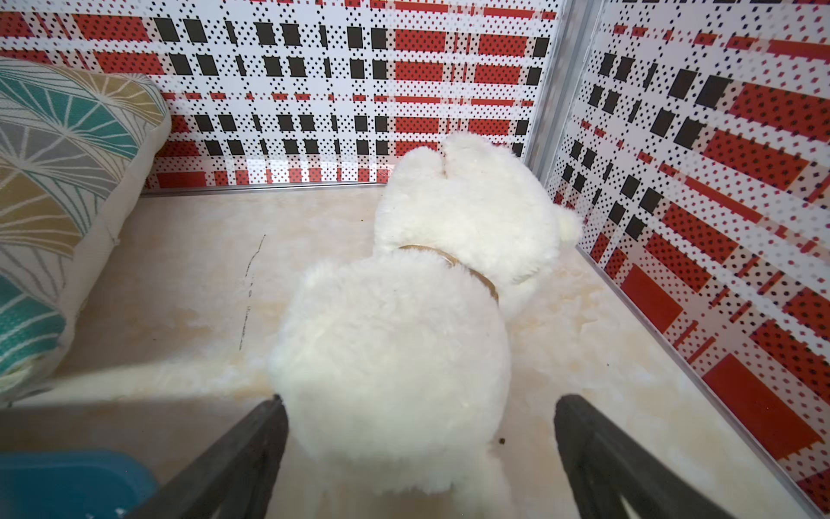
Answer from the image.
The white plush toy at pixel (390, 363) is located 27 millimeters from the end effector's fingertips.
